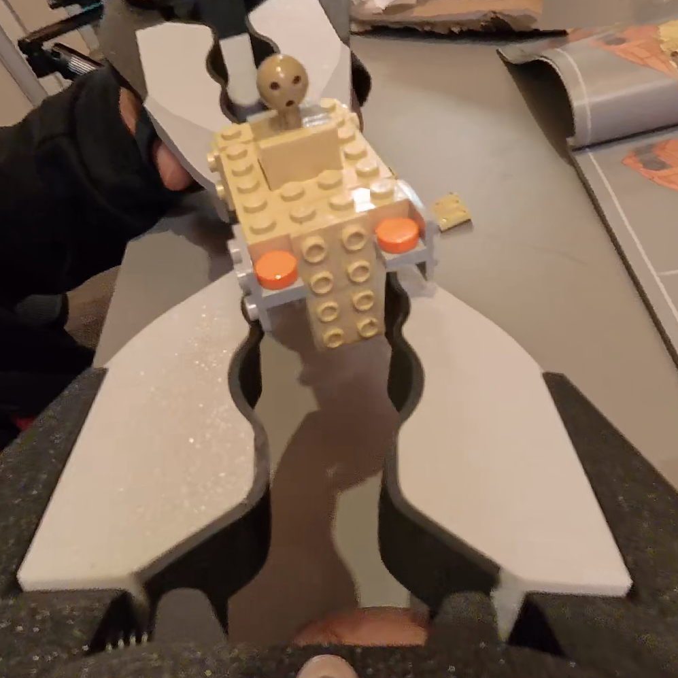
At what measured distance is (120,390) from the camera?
0.088 meters

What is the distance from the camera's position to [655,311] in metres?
0.198

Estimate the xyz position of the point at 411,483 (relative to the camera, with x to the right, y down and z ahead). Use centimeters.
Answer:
(1.0, 1.9, 7.6)

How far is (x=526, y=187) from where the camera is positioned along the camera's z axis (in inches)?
10.49

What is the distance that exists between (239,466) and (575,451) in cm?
4.8

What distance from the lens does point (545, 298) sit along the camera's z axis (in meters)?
0.220

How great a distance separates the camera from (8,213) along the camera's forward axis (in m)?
0.325

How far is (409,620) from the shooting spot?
15.6cm

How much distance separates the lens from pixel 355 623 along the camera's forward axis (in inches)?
6.31

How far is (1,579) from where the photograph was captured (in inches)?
2.46

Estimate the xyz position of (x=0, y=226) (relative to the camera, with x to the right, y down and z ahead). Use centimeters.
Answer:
(-20.9, -7.0, 33.0)

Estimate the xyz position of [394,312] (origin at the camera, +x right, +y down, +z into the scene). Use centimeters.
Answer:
(1.2, -0.6, 11.9)

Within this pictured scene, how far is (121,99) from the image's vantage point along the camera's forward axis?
248mm
